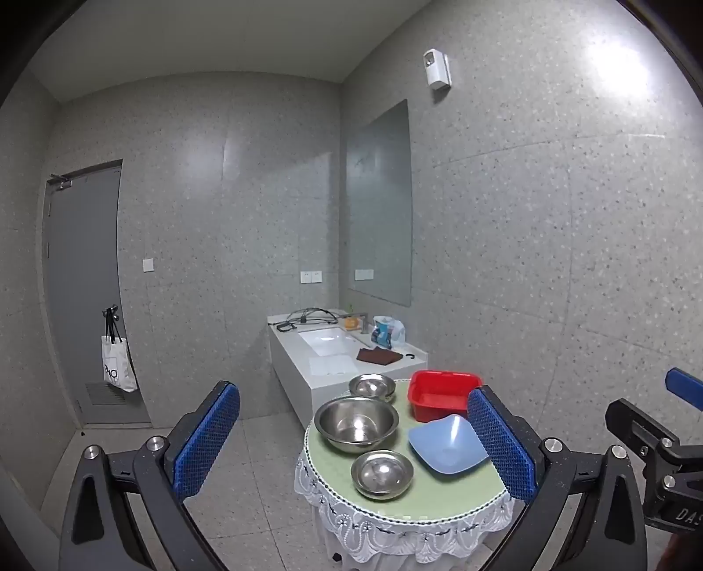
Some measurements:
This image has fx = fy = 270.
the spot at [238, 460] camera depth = 152.2 cm
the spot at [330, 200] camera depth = 213.9 cm
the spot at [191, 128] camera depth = 151.0 cm
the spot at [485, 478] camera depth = 47.7 cm
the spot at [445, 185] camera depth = 111.4 cm
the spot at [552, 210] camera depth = 66.5 cm
